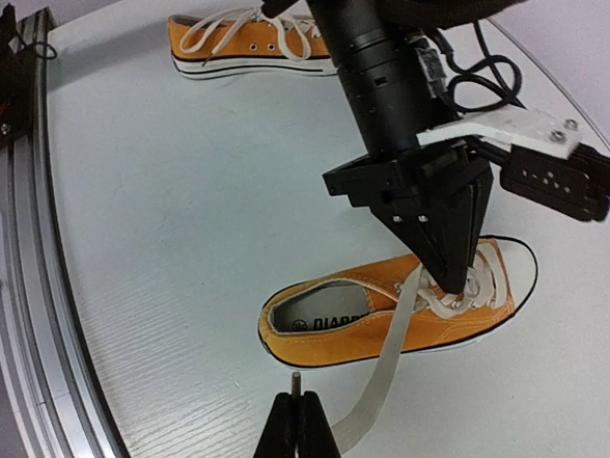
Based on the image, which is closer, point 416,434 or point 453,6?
point 453,6

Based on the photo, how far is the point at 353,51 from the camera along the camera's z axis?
0.169 m

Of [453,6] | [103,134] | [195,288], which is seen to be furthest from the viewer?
[103,134]

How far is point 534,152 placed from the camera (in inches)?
4.92

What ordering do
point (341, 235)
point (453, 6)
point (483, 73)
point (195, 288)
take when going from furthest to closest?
point (483, 73), point (341, 235), point (195, 288), point (453, 6)

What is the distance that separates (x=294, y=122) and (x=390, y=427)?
30.4 cm

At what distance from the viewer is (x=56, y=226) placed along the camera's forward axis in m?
0.295

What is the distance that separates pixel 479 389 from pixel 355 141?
0.879 ft

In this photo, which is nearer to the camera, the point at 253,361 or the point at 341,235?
the point at 253,361

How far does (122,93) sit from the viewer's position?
14.61 inches

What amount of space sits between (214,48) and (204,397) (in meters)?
0.337

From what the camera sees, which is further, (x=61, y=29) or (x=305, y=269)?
(x=61, y=29)

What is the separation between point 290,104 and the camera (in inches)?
14.75

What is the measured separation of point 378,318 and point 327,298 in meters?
0.042

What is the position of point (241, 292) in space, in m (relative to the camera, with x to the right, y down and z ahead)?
(-0.052, 0.052, 0.288)

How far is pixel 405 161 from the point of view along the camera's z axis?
15.8 centimetres

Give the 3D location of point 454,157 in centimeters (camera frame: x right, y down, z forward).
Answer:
(7.7, -3.6, 17.0)

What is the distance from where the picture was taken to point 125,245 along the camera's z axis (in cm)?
29.6

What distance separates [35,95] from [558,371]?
0.688 m

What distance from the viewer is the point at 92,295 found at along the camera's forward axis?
0.903ft

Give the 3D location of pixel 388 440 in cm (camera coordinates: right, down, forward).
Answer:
(6.7, 16.8, 24.6)

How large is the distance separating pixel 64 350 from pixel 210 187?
0.200 meters

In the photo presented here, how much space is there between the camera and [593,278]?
0.315 metres
